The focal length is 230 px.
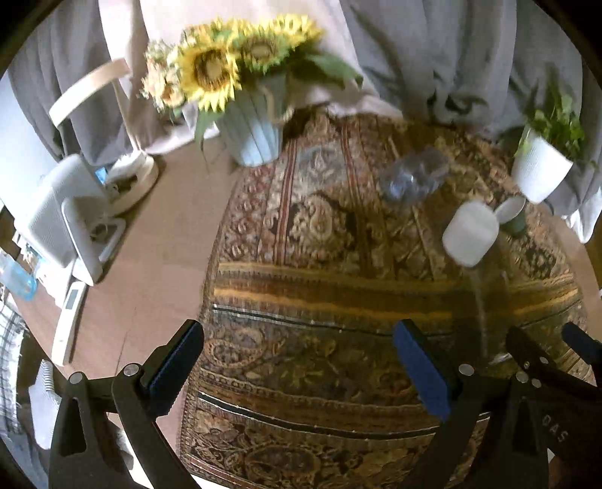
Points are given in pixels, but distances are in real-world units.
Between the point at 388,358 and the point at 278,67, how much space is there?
1.246 ft

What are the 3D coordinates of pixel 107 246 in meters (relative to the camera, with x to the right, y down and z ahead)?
(-0.316, -0.010, 0.282)

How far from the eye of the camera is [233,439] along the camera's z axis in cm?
15.7

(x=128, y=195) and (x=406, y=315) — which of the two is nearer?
(x=406, y=315)

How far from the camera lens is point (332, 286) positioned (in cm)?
24.5

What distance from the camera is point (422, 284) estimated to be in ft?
0.767

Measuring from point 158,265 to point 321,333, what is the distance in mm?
233

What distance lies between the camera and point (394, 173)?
299 mm

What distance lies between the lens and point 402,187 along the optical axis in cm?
29.1

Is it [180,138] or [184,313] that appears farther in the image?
[180,138]

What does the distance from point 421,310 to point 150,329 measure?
0.312m

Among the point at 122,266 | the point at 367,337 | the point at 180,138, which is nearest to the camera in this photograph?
the point at 367,337

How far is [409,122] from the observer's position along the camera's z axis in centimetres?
43.6

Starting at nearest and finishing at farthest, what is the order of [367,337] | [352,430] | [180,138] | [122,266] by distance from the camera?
[352,430], [367,337], [122,266], [180,138]

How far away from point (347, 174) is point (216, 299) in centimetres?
26.9

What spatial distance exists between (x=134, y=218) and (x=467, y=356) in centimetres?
53.2

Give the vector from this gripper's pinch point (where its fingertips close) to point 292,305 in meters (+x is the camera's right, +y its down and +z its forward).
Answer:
(-0.007, 0.020, 0.105)

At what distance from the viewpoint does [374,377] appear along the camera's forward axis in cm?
18.6

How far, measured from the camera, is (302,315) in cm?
22.9

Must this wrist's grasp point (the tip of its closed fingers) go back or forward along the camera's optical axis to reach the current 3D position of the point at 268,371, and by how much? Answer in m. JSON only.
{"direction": "forward", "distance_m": 0.068}

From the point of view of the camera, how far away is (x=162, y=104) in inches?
8.08

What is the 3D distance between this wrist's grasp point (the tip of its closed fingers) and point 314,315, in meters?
0.103

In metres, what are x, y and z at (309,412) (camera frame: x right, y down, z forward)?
(0.009, 0.145, 0.173)

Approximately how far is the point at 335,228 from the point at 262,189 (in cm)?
13.4

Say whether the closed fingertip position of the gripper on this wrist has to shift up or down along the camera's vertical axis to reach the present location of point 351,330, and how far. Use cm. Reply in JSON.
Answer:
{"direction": "down", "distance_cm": 4.3}

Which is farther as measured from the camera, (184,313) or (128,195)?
(128,195)

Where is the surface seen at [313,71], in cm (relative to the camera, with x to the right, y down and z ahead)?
(2.5, -31.3, 30.7)
